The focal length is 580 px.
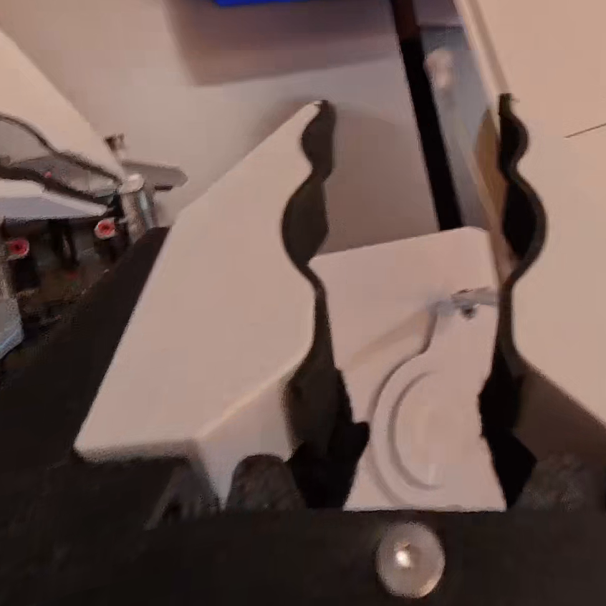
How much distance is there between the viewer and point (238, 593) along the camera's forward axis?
2.22 inches

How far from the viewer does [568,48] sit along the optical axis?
18.1cm

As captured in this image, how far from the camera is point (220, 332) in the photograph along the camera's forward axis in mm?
81

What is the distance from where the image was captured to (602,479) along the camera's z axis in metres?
0.066

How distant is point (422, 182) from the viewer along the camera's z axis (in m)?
0.378

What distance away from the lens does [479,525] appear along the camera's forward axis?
5.6cm

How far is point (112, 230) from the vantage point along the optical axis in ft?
0.892

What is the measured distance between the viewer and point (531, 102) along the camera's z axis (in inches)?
7.47

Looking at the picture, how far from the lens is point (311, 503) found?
0.346 meters
